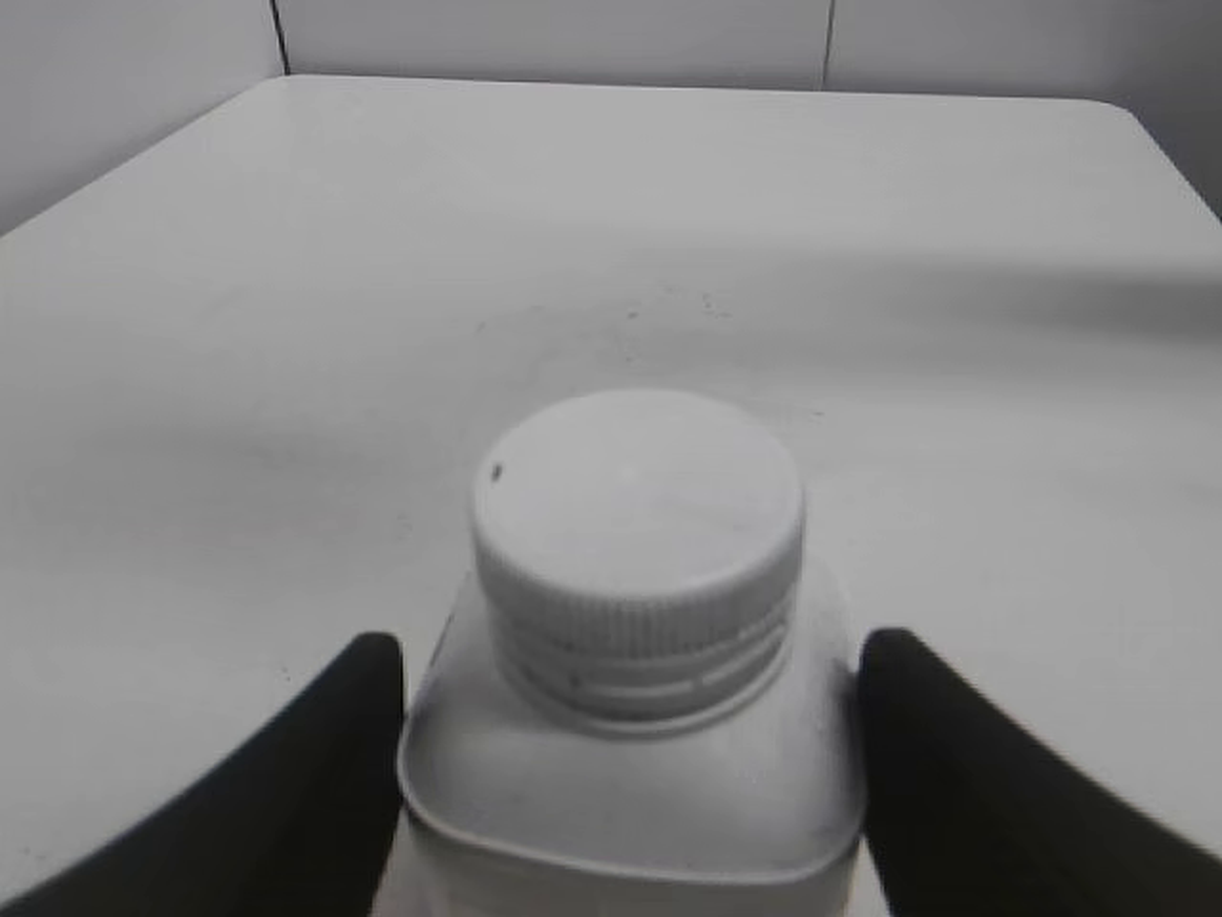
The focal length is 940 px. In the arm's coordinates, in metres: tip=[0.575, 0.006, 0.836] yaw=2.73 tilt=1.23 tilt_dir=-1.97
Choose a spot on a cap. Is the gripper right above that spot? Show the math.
Cap: pixel (640, 522)
Spot straight below the gripper: (632, 704)
Error right in the picture ≈ 0.003 m
Error up in the picture ≈ -0.001 m
Picture right, in the arm's axes = (cos(yaw), sin(yaw)) = (cos(2.73), sin(2.73)) = (-0.916, 0.400)
Picture up, in the arm's axes = (-sin(yaw), cos(yaw)) = (-0.400, -0.916)
Move = error right * picture right + error up * picture up = 0.003 * (-0.916, 0.400) + (-0.001) * (-0.400, -0.916) = (-0.002, 0.002) m
Goal = tip + move = (0.575, 0.006) + (-0.002, 0.002) = (0.573, 0.008) m
Distance to move = sqrt((-0.002)^2 + 0.002^2) = 0.003 m
Lined up (within 0.02 m)? 0.003 < 0.02, so yes
